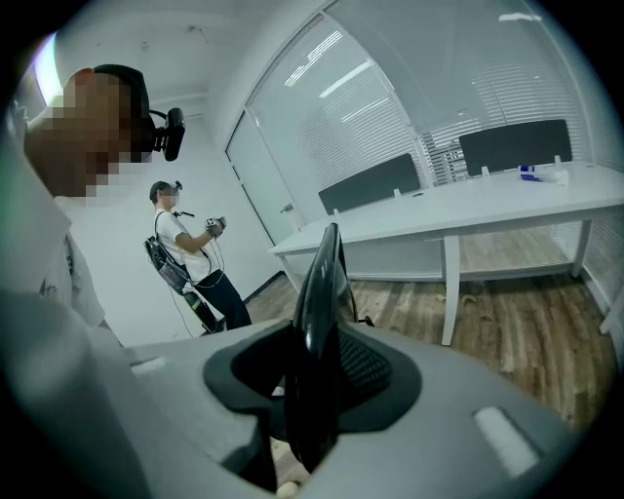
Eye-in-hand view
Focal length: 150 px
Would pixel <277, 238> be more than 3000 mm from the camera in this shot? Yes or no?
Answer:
no
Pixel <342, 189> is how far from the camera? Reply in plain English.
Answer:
Estimated at 1116 mm.
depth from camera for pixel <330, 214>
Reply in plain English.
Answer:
Approximately 1328 mm.
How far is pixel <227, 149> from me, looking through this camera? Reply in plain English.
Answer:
Around 1909 mm.
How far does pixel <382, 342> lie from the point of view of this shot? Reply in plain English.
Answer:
Estimated at 69 mm.
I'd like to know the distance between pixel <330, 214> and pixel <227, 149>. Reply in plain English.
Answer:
About 2082 mm.
